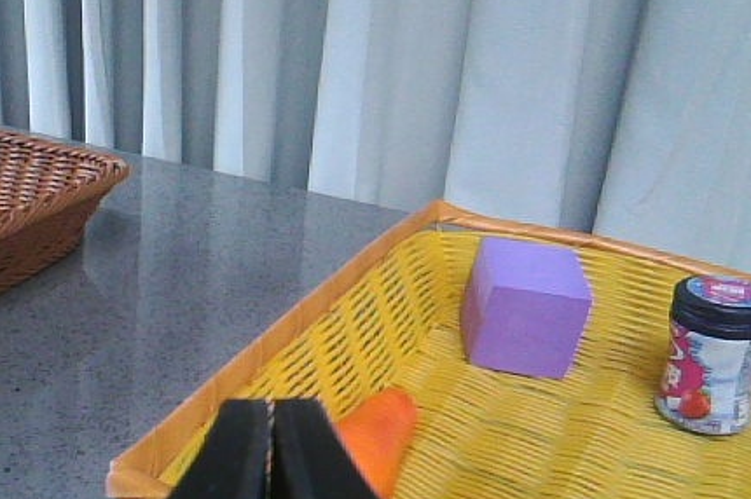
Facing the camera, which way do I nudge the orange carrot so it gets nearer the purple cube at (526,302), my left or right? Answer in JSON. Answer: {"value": "left"}
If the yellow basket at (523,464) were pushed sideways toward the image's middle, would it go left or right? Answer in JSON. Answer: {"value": "left"}
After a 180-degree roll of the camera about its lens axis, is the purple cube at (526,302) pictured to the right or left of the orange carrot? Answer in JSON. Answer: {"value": "left"}
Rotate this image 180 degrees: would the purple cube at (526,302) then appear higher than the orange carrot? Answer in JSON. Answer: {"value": "no"}
